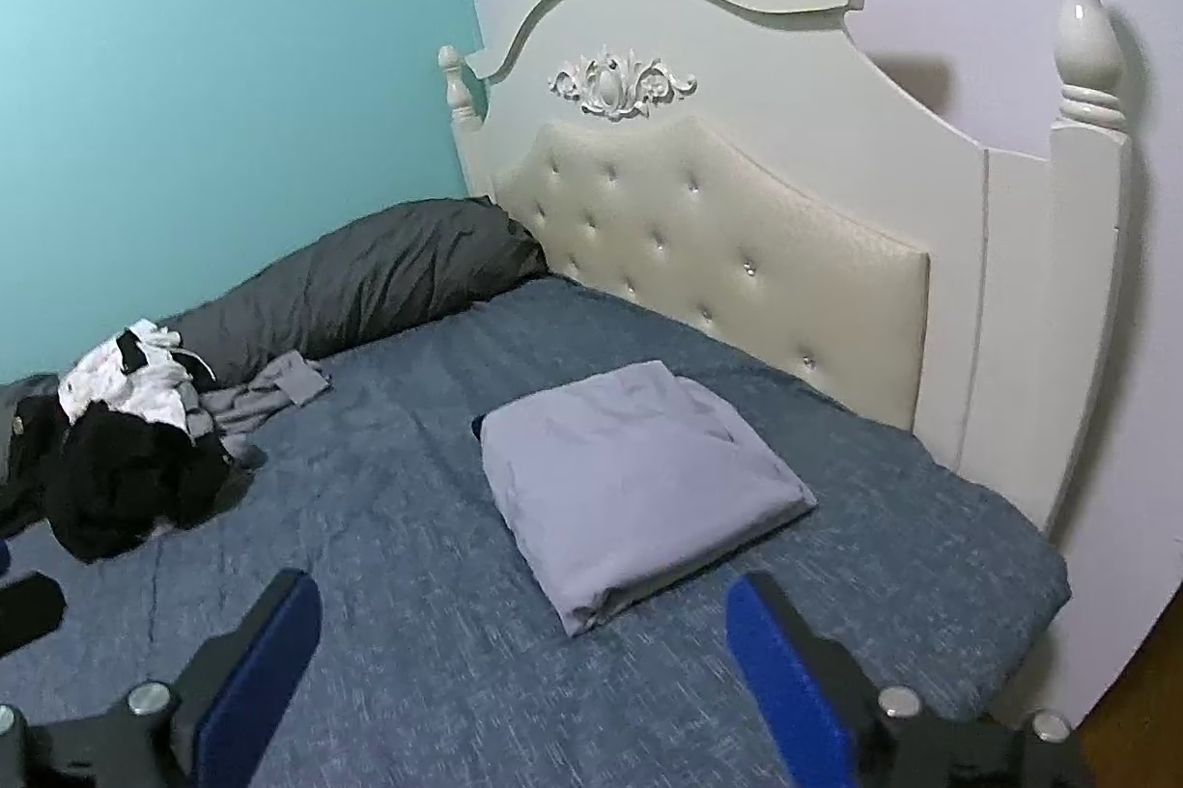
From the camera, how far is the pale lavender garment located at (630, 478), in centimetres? 55.8 centimetres.
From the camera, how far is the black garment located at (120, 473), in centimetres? 73.9 centimetres.
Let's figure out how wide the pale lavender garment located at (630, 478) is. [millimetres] 261 millimetres.
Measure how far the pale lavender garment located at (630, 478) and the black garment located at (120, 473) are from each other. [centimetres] 73.5 centimetres.
